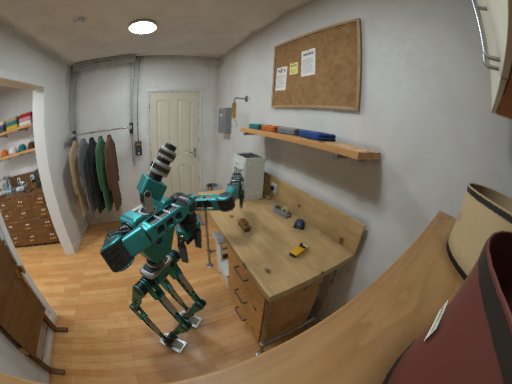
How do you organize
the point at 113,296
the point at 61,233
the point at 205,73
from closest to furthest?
the point at 113,296, the point at 61,233, the point at 205,73

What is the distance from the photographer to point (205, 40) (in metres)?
1.897

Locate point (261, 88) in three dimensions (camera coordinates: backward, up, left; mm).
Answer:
(-1780, 1024, -54)

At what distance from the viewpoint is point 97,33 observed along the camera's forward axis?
3.525 feet

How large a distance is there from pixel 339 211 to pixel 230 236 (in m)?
0.685

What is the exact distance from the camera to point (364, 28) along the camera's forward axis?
28.81 inches

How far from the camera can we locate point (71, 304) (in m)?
1.139

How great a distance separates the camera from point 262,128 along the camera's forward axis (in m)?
1.514

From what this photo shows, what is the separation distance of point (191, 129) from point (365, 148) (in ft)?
8.731

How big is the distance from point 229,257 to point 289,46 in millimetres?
1739

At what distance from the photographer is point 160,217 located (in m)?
0.556

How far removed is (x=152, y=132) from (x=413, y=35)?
3150mm

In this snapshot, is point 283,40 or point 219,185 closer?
point 283,40

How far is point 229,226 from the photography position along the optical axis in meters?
1.298

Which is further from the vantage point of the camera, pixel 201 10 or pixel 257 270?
pixel 201 10

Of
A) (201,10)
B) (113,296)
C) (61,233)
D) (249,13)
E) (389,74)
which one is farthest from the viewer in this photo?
(61,233)

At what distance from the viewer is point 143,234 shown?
477 millimetres

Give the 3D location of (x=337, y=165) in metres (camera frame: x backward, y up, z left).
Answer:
(-1.153, 0.165, -0.506)

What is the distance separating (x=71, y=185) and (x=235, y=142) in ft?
8.375

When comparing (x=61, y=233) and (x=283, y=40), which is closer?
(x=283, y=40)

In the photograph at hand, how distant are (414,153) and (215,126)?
9.537 ft

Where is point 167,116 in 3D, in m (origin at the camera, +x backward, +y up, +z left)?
(-2.665, 1.150, 1.348)

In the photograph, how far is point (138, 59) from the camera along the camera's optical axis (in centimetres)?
209.7
